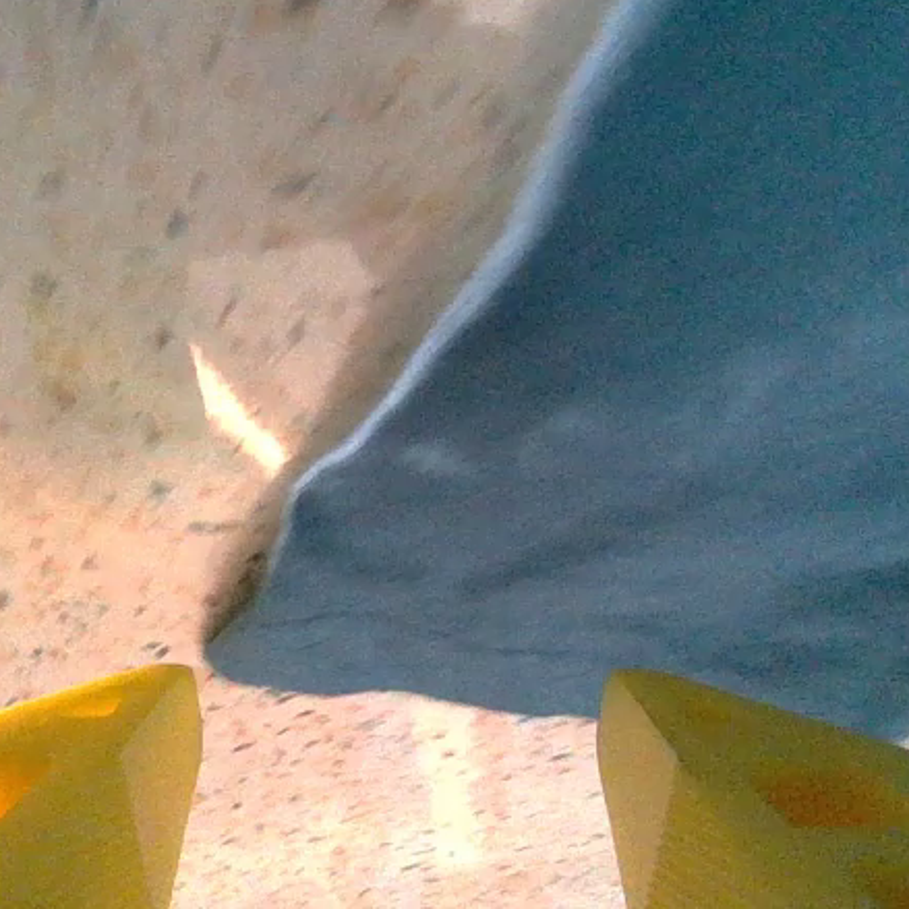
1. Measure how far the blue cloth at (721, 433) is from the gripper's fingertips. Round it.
around 6 cm
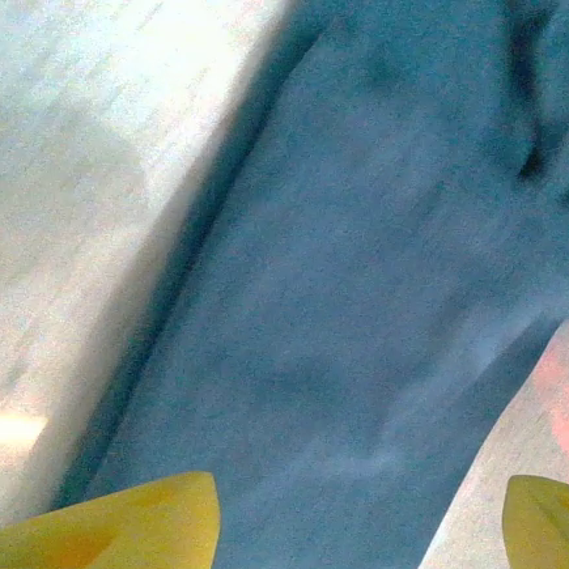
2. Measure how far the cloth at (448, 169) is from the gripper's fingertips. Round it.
around 12 cm
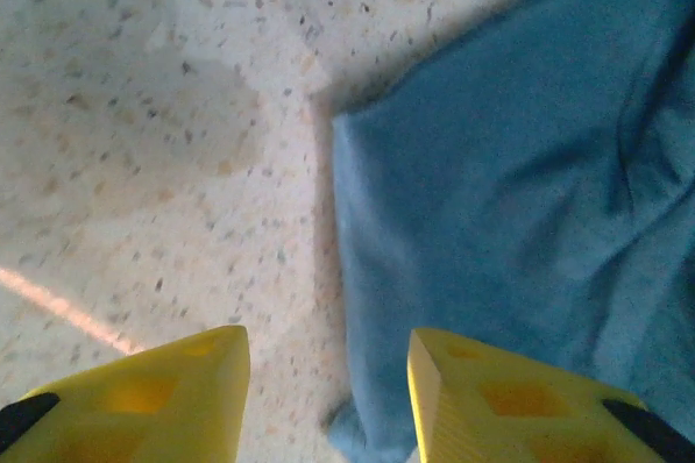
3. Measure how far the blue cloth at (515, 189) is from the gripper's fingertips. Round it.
around 11 cm
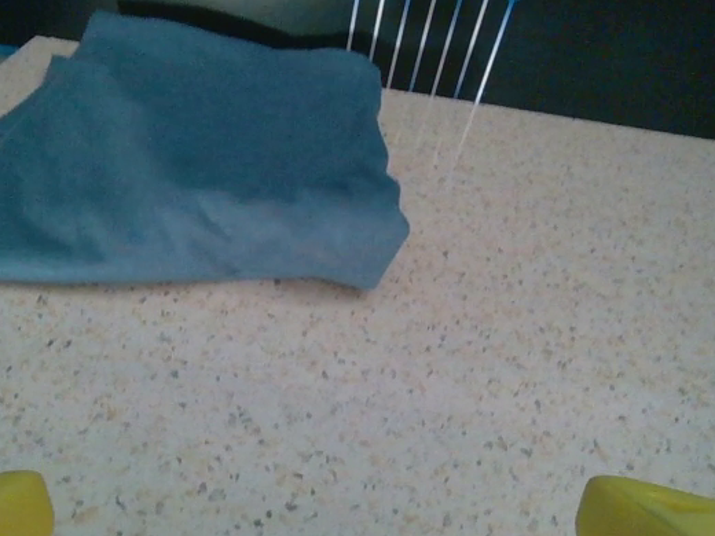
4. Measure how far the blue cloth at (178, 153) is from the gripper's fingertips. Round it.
around 20 cm
